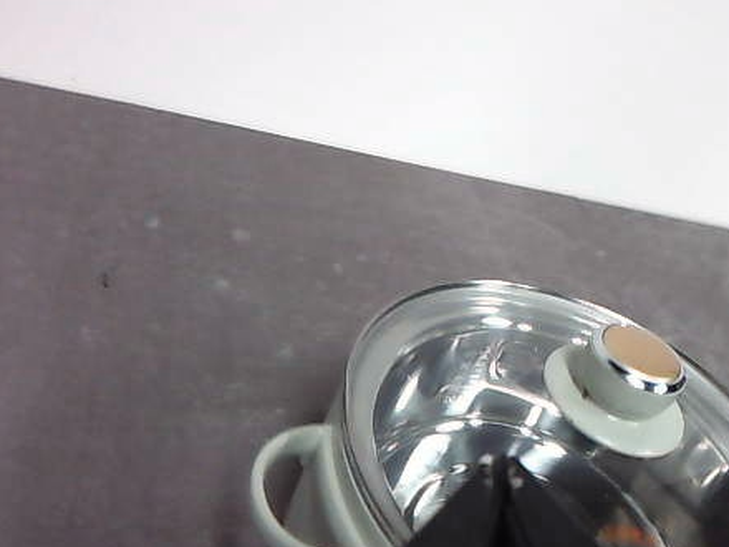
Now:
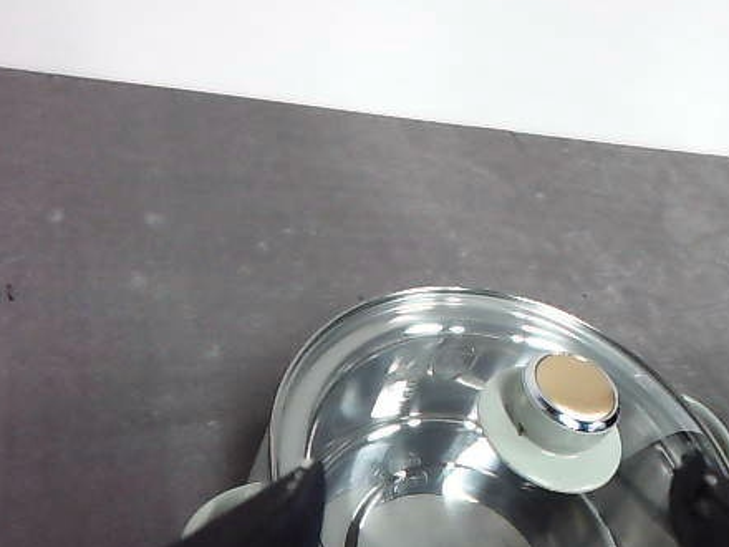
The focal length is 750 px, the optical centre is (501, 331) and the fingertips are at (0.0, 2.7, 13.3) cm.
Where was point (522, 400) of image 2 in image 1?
[589, 361]
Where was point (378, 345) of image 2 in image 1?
[448, 330]
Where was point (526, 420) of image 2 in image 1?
[591, 382]
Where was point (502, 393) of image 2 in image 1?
[568, 362]
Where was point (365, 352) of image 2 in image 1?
[435, 333]
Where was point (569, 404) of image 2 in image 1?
[636, 366]
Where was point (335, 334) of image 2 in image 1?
[409, 308]
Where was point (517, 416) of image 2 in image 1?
[583, 380]
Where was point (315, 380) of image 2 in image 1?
[389, 350]
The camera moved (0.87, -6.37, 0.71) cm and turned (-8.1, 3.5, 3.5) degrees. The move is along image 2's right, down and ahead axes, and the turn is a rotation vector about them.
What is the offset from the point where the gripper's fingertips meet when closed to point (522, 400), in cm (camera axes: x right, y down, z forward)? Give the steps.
Same point in image 1: (589, 361)
Lens distortion: small
Corrected for the turn = (589, 361) rotated by (8.1, -3.5, -3.5) degrees = (542, 251)
Disparity in y = 251 - 400 = -149 px
Pixels from centre = 251 - 331 = -80 px
Depth = (focal length * move down - pixels from centre * move ahead) / disparity = (750 * (-6.37) - (-80) * 0.71) / (-149) = (-4777.5 - (-56.8)) / (-149) = -4720.7 / (-149) = 31.7 cm
Right of the camera = (x - centre x) * depth / focal length = (522 - 501) * 31.7 / 750 = 0.9 cm
Down from the camera = (y - centre y) * depth / focal length = (400 - 331) * 31.7 / 750 = 2.9 cm
Offset = (right, down, depth) - fingertips = (0.9, 2.9, 31.7) - (0.0, 2.7, 13.3) = (0.9, 0.2, 18.4) cm
Would closing now pinch that exact spot? no
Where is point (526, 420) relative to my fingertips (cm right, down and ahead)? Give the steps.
Same point in image 1: (591, 382)
Lens distortion: small
Corrected for the turn = (591, 382) rotated by (8.1, -3.5, -3.5) degrees = (545, 272)
Disparity in y = 272 - 420 = -148 px
Pixels from centre = 272 - 331 = -59 px
Depth = (focal length * move down - pixels from centre * move ahead) / disparity = (750 * (-6.37) - (-59) * 0.71) / (-148) = (-4777.5 - (-41.89)) / (-148) = -4735.61 / (-148) = 32.0 cm
Right of the camera = (x - centre x) * depth / focal length = (526 - 501) * 32.0 / 750 = 1.1 cm
Down from the camera = (y - centre y) * depth / focal length = (420 - 331) * 32.0 / 750 = 3.8 cm
Offset = (right, down, depth) - fingertips = (1.1, 3.8, 32.0) - (0.0, 2.7, 13.3) = (1.1, 1.1, 18.7) cm
Would closing now pinch that exact spot? no
